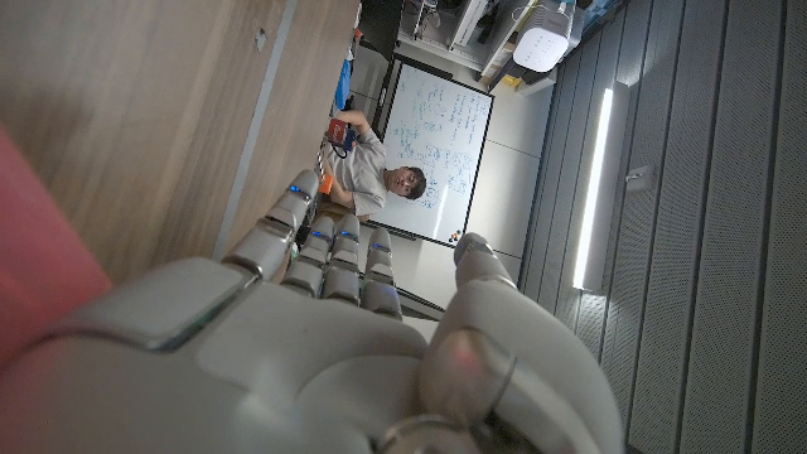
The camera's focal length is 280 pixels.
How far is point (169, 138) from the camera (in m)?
0.154
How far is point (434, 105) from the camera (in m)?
2.149
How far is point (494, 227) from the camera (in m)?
2.430
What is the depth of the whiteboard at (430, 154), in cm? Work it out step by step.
Actual size ≈ 114.8 cm
Edge pixels: (413, 232), (447, 80)
Apparent size = √((447 - 413)² + (232 - 80)²) = 156 px
Depth = focal length · actual size / apparent size = 280 · 114.8 / 156 = 206.1 cm
